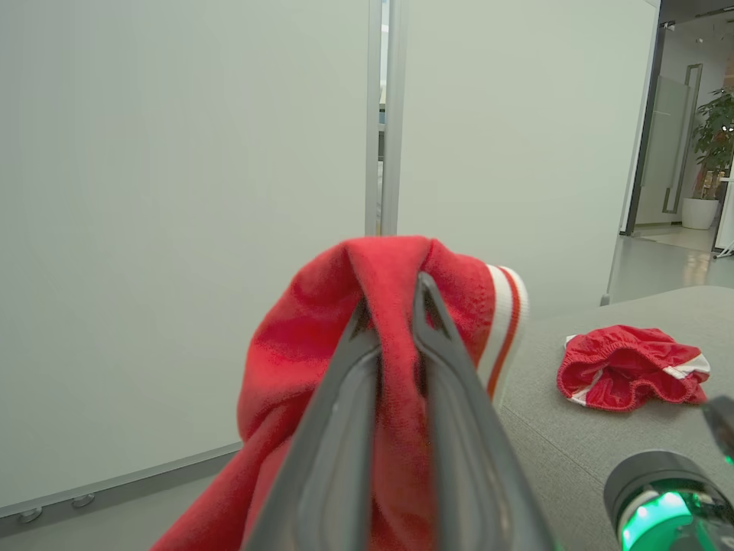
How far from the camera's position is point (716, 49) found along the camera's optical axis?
350.4cm

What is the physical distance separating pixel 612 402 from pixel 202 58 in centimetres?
80.9

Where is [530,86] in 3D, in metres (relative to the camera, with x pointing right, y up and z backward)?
(0.433, 0.500, -0.941)

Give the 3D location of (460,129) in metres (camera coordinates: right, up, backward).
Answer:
(0.228, 0.353, -0.878)

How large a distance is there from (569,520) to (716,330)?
22.28 inches

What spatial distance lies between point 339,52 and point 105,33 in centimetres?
38.2

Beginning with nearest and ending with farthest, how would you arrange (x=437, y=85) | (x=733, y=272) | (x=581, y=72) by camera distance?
(x=437, y=85) → (x=581, y=72) → (x=733, y=272)

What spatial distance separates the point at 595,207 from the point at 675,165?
4.135 m

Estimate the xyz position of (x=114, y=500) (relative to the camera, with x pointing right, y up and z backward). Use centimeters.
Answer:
(-50.1, -44.6, -75.9)

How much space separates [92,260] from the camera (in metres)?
0.619

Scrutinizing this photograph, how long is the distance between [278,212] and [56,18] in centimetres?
42.4

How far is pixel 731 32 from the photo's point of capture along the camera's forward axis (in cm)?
337.0

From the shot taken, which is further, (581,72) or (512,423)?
(581,72)

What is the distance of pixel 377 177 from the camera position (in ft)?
2.679

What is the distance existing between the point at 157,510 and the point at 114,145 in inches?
26.58

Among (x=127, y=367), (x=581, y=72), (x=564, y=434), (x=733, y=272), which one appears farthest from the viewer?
(x=733, y=272)

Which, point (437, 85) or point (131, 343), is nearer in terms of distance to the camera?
point (131, 343)

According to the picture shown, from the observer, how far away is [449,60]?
2.684 ft

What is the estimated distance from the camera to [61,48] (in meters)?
0.528

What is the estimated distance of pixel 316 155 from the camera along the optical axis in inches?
29.23

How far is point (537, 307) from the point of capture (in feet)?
3.885

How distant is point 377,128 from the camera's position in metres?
0.786

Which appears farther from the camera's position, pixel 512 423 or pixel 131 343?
pixel 131 343
